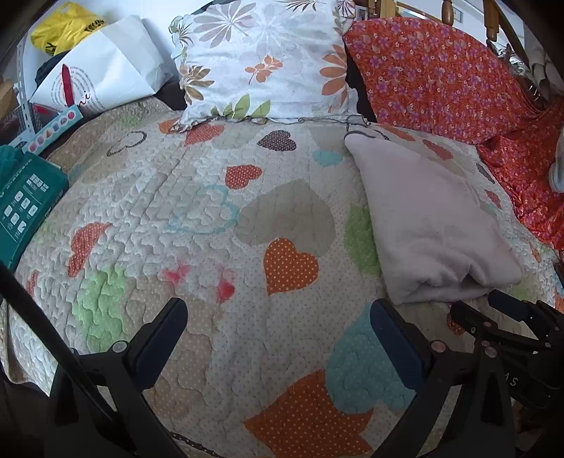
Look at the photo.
Along the viewing direction, how far away is the point at (292, 164) (m)? Return JSON. -> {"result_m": 0.328}
Is the floral pillow at (267, 59) more distant from the camera than 0.65 m? Return JSON. -> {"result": false}
Give me the range from the camera to the point at (309, 329). Use m. Return JSON. -> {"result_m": 0.164}
What depth would a depth sensor at the camera report for the point at (443, 268) (m)? Return JSON. -> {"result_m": 0.153}
how far away is the floral pillow at (267, 59) from the point at (392, 153)
Use m. Return JSON. -> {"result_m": 0.332}
